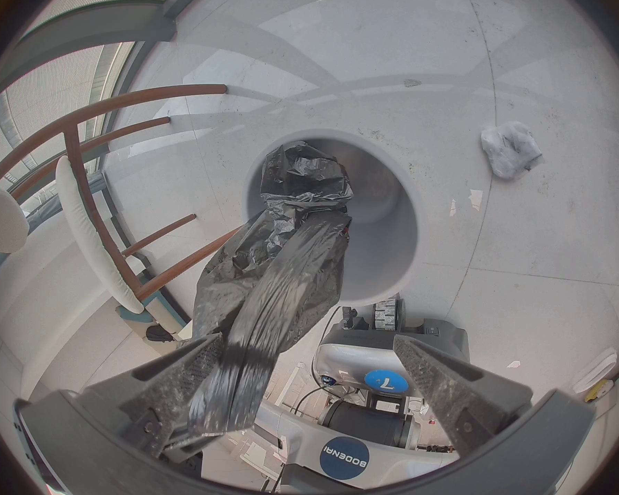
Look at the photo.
If you stretched a string from pixel <192, 111> straight to pixel <354, 315>, how long would it be? Report lengths in centimetres. Just the number.
82.6
Please report the distance between the lens and pixel <257, 100>. Report lengths in centimetres. Just the number.
35.2
At what distance from the camera does pixel <414, 192> appear? Report lengths in centimetres. Just the number.
13.5
Of pixel <192, 111> and pixel <230, 99>, which lies nearer to the camera?
pixel <230, 99>
Which is closer to the camera if you compare pixel <394, 138> and pixel <354, 315>?
pixel <394, 138>
Pixel <191, 161> is how far from the camera? Report lengths in centimetres. Just the number.
54.3
How far off is pixel <191, 161> from pixel <230, 99>? Report lengths in centimetres. Just the number.
28.8
